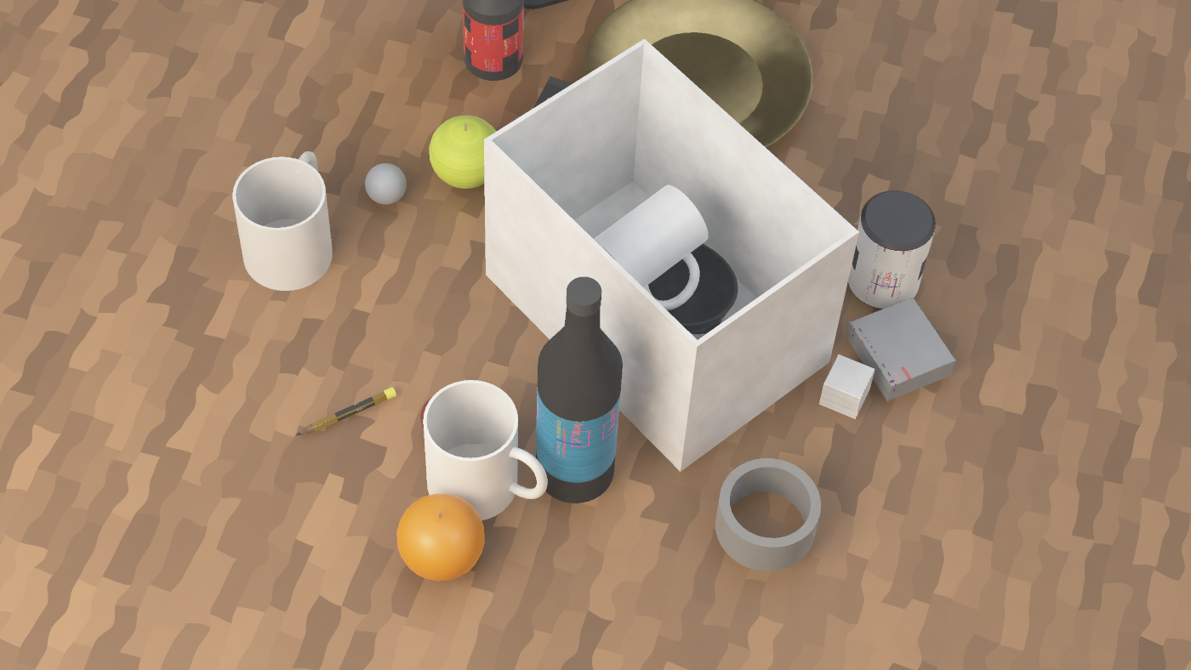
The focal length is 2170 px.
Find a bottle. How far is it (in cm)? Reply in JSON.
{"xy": [578, 400], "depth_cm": 192.0}
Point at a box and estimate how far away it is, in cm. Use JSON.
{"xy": [900, 349], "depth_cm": 215.0}
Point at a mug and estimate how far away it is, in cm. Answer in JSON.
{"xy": [658, 240], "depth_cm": 206.5}
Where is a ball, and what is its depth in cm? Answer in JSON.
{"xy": [385, 184], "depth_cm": 223.0}
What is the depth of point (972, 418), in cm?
214.2
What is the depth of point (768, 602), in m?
2.022
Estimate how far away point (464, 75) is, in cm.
236.5
